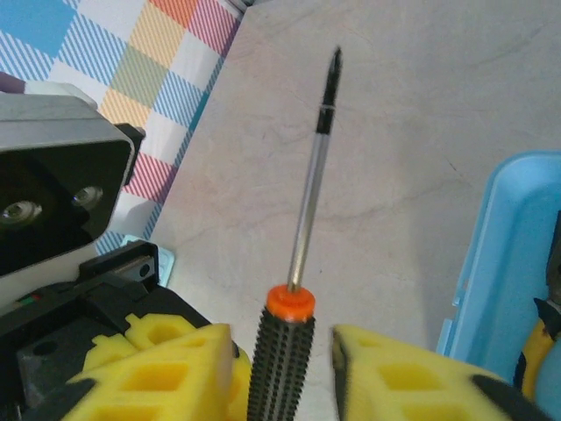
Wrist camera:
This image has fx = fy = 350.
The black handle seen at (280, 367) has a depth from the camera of 8.2 centimeters.
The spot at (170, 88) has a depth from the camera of 70.4 centimeters.
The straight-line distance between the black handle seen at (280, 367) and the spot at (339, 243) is 30.8 centimeters.
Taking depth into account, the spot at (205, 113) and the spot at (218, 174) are 16.9 centimeters apart.
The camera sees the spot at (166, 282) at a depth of 59.6 centimeters.
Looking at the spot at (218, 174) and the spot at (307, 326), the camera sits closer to the spot at (307, 326).
